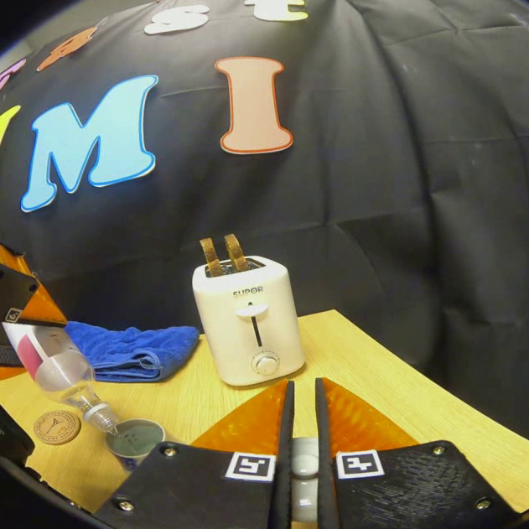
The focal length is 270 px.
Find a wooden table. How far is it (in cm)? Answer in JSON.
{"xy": [401, 412], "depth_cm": 23.3}
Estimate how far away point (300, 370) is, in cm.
36.4
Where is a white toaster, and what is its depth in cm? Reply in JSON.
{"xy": [250, 328], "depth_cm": 31.4}
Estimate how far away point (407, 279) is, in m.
0.550
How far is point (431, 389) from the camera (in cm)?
25.8
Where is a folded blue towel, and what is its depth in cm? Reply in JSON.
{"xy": [132, 351], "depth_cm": 37.9}
